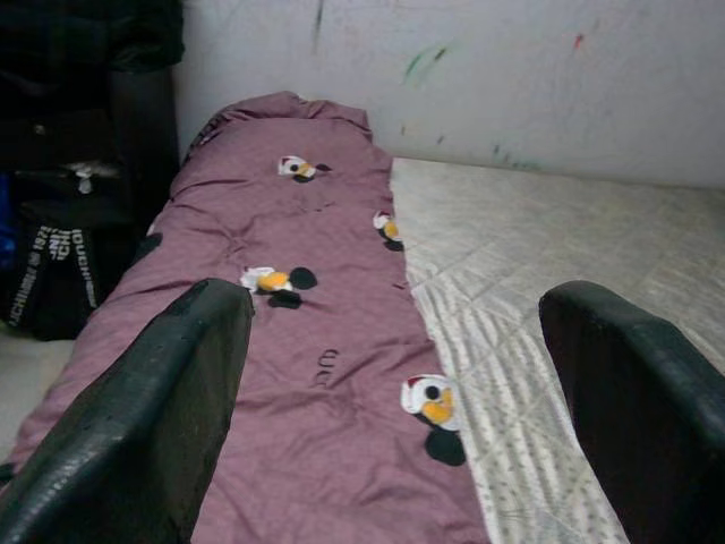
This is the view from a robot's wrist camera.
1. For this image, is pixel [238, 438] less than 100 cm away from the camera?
yes
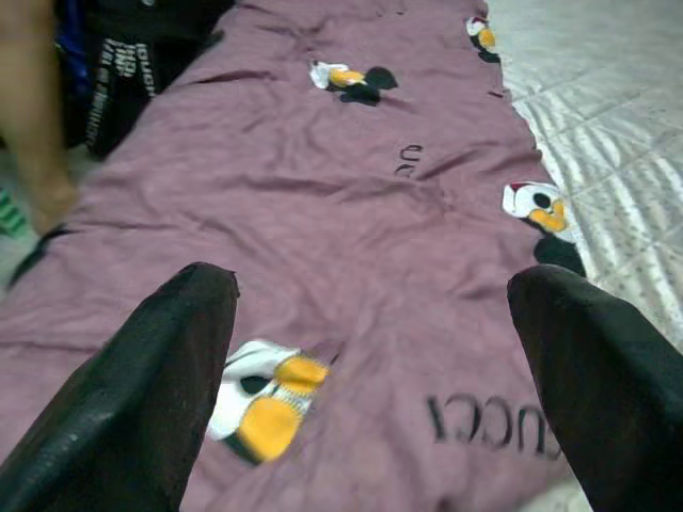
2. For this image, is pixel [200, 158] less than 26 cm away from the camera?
no
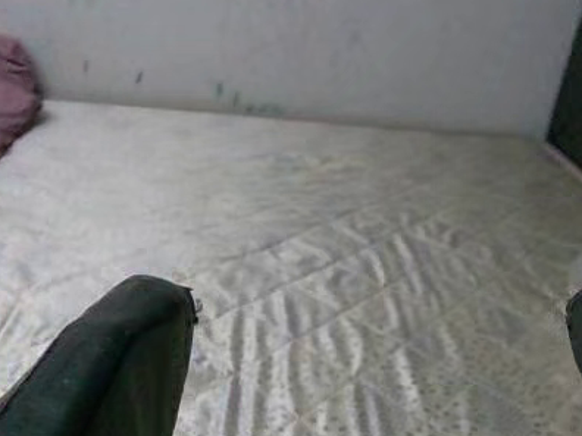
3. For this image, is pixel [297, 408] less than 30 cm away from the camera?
no
